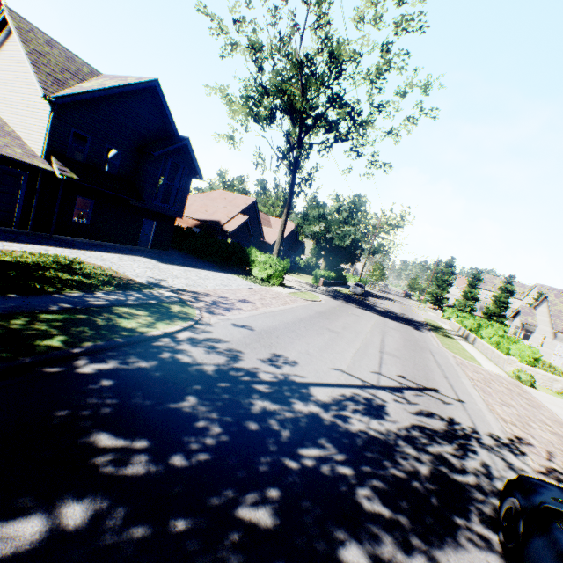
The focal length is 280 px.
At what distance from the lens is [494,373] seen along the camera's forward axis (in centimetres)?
1549

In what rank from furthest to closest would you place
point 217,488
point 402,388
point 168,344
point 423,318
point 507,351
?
point 423,318, point 507,351, point 402,388, point 168,344, point 217,488

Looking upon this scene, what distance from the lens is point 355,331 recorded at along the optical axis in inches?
611

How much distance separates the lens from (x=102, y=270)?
11.8 m

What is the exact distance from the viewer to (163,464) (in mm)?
3709

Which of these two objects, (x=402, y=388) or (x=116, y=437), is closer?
(x=116, y=437)

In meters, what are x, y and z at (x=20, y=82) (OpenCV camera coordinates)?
(-14.48, -11.07, 15.63)

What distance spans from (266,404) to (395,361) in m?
7.94

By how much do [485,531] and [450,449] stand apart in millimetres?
2128

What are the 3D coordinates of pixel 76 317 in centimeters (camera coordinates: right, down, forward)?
(-498, 87, 686)

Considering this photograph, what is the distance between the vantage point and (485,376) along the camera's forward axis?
1414 cm

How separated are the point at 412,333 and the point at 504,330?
108 ft

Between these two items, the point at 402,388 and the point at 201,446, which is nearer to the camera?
the point at 201,446

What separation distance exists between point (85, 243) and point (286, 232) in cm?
3185

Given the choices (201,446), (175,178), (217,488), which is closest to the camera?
(217,488)

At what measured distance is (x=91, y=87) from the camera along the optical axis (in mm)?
16172

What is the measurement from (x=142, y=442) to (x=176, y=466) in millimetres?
632

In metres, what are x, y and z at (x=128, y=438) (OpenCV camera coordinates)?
(-2.14, 2.20, 3.94)

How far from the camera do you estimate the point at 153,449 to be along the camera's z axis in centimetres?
389

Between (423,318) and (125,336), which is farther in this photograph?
(423,318)

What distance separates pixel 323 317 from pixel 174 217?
15.8 metres

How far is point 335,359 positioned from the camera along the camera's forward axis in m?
9.86

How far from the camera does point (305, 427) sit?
17.9ft
